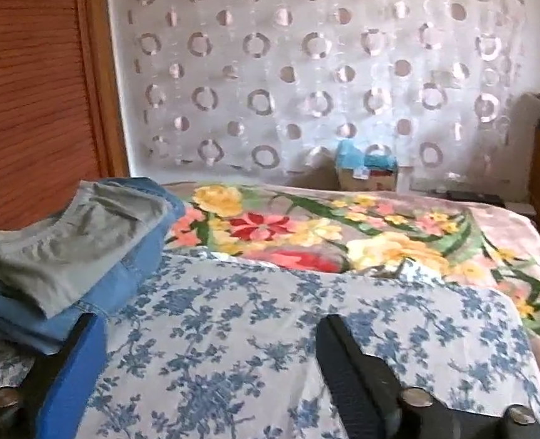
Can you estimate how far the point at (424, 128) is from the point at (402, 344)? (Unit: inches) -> 68.0in
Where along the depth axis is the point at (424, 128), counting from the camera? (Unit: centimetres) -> 187.0cm
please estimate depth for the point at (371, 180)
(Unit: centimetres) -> 181.9cm
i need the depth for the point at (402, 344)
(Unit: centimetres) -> 38.4cm
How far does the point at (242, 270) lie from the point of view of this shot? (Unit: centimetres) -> 52.5cm
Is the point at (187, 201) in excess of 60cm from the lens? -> yes
